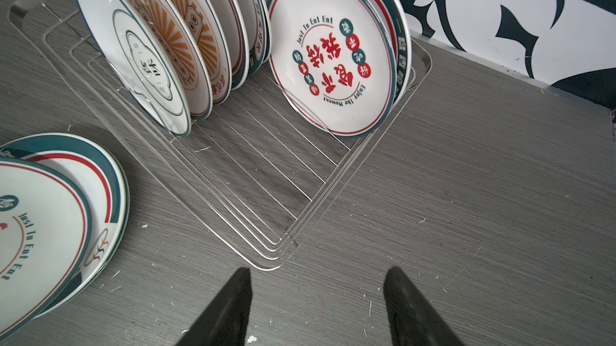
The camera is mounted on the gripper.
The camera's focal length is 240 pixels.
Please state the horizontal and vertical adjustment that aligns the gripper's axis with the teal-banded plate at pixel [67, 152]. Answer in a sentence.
It's 0.325 meters left and 0.062 meters down in the gripper's frame.
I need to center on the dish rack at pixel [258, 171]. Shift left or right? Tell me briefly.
Pretty sure it's left.
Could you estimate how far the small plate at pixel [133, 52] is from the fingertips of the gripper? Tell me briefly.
Around 0.338 meters to the small plate at pixel [133, 52].
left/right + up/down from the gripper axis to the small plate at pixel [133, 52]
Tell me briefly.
You'd move 0.225 meters left and 0.048 meters up.
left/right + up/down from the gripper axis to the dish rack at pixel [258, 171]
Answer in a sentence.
It's 0.089 meters left and 0.109 meters down in the gripper's frame.
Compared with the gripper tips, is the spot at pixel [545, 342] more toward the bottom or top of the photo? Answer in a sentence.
The spot at pixel [545, 342] is nearer the bottom of the photo than the gripper tips.
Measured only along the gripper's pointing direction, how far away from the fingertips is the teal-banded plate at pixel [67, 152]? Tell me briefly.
Still 0.212 meters.
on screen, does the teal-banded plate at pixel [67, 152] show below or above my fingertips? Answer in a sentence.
The teal-banded plate at pixel [67, 152] appears above the fingertips in the picture.
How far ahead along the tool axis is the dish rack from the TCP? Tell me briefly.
0.237 meters more.
